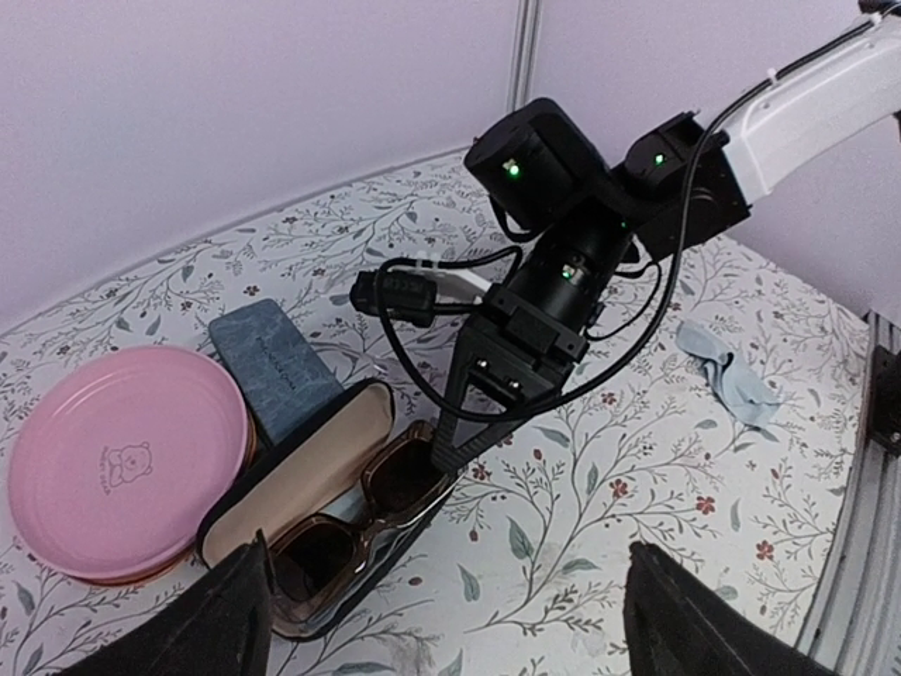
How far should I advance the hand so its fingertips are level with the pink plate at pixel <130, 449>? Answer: Something like 16.3 cm.
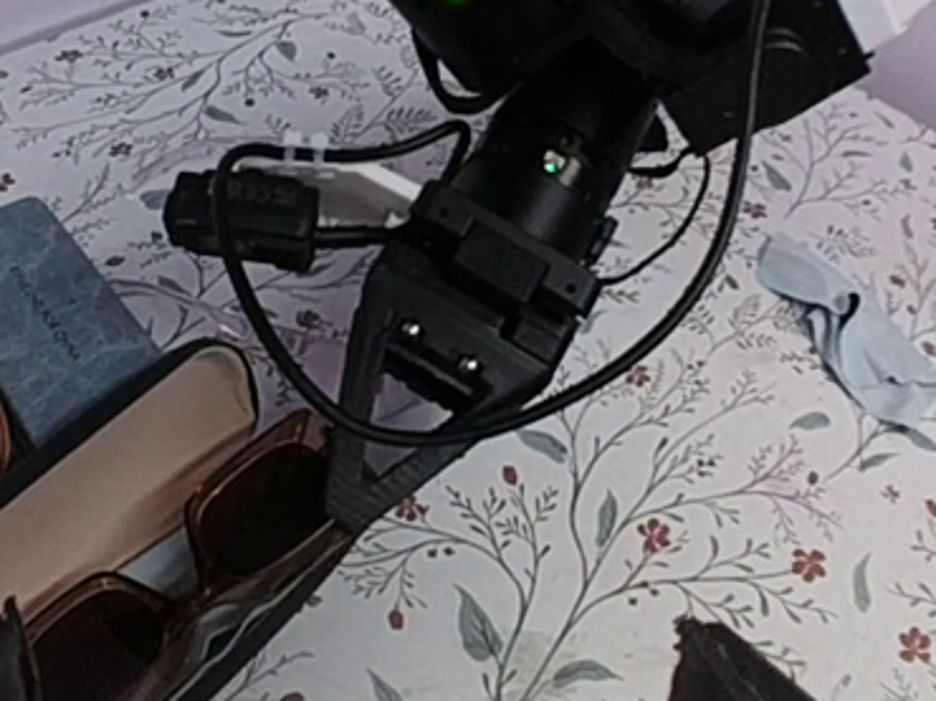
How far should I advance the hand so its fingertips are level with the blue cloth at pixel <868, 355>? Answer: Something like 28.0 cm.
